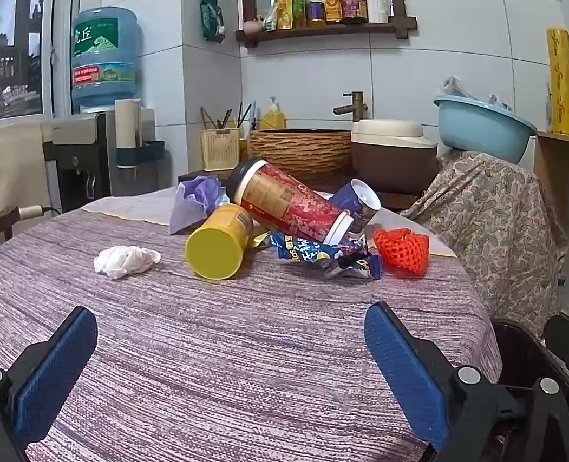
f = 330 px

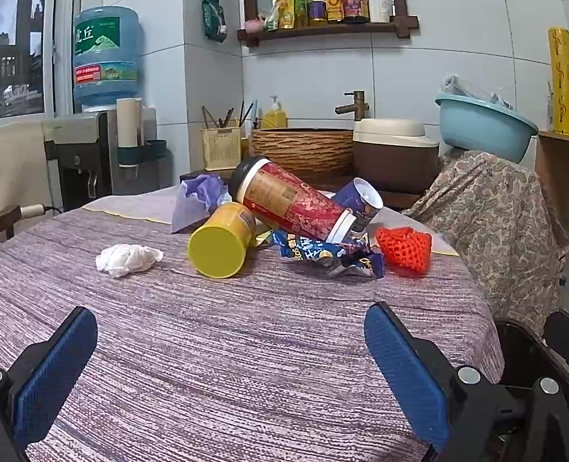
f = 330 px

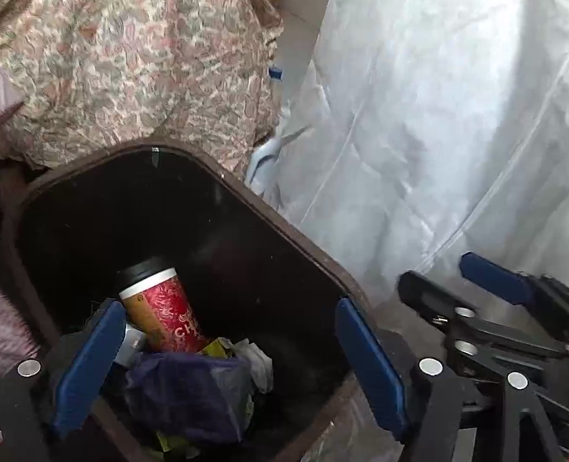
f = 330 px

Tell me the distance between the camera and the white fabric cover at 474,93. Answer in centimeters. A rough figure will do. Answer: 24
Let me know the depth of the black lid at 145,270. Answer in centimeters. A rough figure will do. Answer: 38
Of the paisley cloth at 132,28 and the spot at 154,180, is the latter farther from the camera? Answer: no
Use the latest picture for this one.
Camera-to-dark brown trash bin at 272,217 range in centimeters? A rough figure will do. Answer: 29
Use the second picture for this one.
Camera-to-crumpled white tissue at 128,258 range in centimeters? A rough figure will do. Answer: 38
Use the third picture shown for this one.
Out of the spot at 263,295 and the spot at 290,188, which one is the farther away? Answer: spot at 290,188
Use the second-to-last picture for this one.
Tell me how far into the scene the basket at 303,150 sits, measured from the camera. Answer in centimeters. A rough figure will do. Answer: 95
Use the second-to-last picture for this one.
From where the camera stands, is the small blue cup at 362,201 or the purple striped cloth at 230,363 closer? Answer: purple striped cloth
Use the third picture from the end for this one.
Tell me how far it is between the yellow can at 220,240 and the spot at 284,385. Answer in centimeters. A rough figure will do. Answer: 20
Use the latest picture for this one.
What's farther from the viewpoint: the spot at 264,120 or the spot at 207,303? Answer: spot at 264,120
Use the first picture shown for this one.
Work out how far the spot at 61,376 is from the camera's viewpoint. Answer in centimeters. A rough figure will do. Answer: 7
